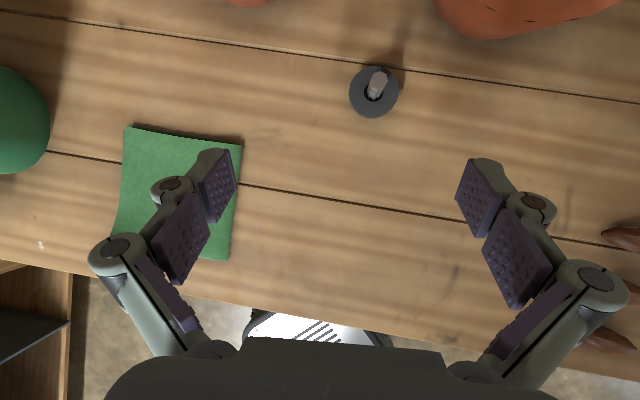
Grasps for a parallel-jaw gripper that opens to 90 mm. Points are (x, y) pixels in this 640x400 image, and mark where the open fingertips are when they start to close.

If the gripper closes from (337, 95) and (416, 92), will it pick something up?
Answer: Yes

